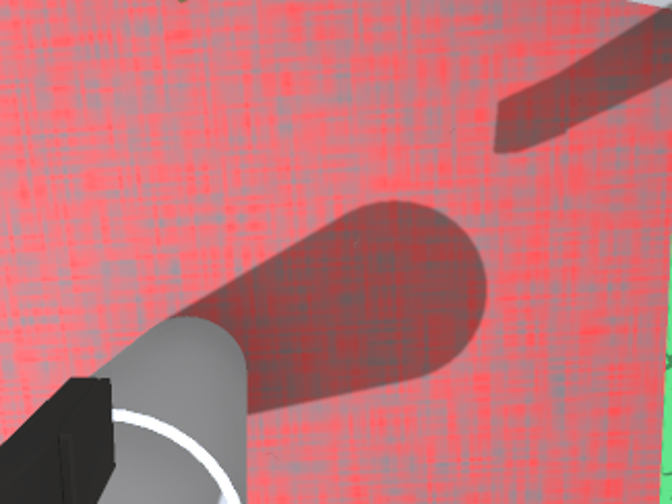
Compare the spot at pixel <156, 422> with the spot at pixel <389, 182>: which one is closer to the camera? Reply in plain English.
The nearer one is the spot at pixel <156, 422>.

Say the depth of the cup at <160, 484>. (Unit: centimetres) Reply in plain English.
I'd say 20.2cm.

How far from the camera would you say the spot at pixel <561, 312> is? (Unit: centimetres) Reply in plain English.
The depth is 23.5cm.

